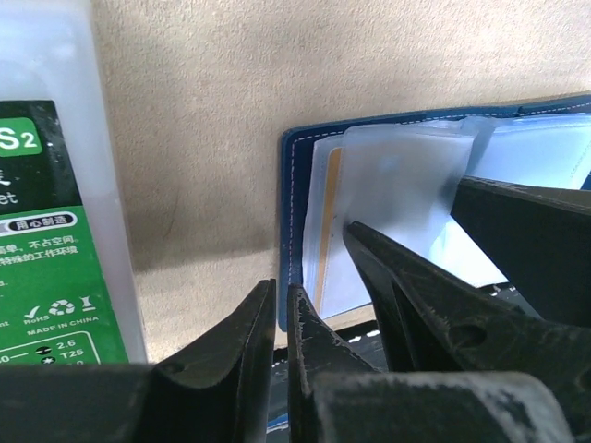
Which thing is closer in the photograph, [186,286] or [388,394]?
[388,394]

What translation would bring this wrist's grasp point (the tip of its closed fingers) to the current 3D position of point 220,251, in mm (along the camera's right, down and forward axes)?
(-24, -14, 6)

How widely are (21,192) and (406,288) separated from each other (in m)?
0.094

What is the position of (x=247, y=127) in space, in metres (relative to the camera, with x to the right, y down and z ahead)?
(-0.015, -0.030, 0.127)

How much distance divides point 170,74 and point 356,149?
0.222 feet

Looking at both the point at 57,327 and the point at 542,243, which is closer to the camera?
the point at 57,327

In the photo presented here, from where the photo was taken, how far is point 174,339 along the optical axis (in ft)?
0.575

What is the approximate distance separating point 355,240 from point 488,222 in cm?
5.5

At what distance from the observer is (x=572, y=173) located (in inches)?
7.74

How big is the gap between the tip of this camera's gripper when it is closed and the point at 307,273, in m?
0.028

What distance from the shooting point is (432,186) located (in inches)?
6.55

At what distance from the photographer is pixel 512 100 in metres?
0.164

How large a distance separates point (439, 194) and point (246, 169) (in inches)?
3.38

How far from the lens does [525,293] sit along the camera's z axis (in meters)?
0.153

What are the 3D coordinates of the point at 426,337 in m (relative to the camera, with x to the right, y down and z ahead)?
(0.034, 0.030, 0.102)

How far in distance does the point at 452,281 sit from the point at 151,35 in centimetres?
10.3

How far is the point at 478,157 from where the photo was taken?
6.60 inches

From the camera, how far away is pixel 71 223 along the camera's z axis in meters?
0.079

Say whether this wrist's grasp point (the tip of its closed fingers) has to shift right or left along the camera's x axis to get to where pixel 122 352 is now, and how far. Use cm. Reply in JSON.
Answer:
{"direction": "left", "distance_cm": 4.1}

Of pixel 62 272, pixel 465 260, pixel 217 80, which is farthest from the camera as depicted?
pixel 465 260

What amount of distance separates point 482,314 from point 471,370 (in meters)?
0.019

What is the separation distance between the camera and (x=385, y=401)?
0.031m

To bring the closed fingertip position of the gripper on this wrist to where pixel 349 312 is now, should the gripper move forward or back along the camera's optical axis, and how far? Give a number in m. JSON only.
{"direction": "forward", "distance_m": 0.064}

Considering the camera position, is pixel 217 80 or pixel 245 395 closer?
pixel 245 395

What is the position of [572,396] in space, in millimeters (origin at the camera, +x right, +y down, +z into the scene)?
(41, 26, 57)

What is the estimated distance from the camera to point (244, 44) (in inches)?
4.40

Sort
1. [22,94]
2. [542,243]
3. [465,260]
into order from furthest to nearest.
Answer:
[465,260] > [542,243] > [22,94]
